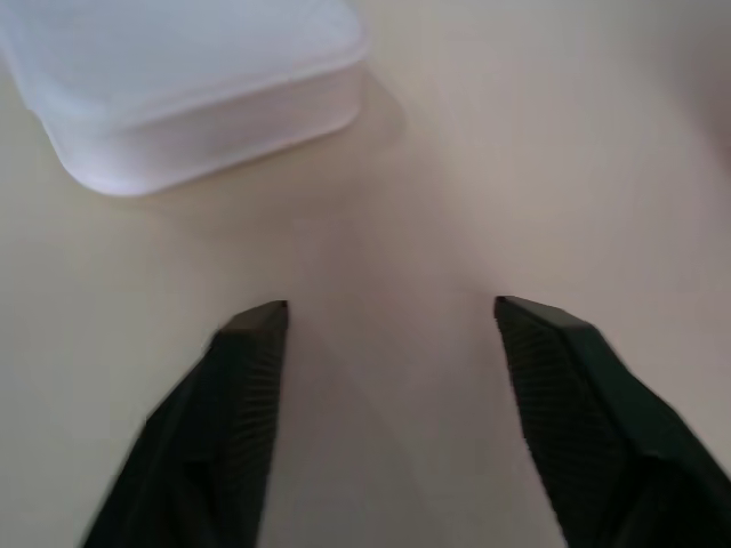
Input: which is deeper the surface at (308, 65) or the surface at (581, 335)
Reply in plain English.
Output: That would be the surface at (308, 65).
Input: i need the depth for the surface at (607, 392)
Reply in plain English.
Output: Maybe 0.062 m.
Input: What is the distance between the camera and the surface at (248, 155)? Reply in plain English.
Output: Roughly 0.119 m.
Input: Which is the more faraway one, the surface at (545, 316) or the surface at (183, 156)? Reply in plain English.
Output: The surface at (183, 156), by depth.
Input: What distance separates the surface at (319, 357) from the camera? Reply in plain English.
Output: Close to 0.096 m.
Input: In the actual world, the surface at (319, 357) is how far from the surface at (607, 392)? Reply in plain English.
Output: roughly 0.054 m
